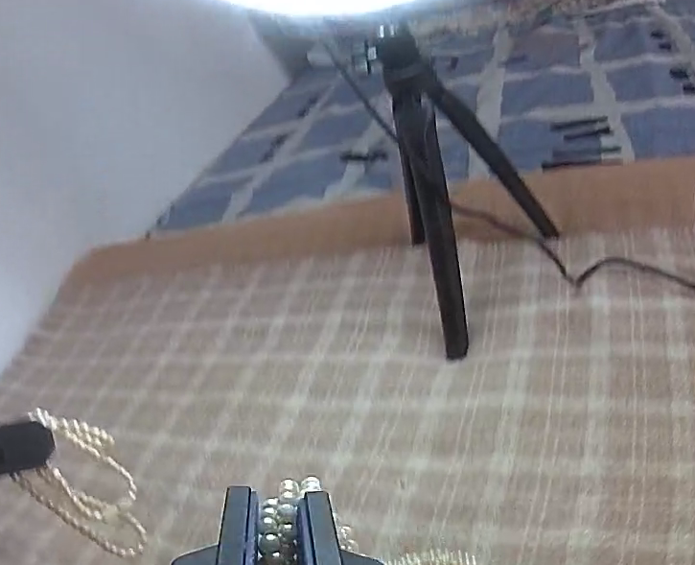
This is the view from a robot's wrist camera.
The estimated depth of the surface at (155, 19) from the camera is 33.3 in.
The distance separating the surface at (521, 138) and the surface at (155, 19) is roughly 23.6 in.
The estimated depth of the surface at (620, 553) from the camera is 8.8 in.
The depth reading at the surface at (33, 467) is 6.8 in.
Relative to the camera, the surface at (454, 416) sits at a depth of 12.8 in.
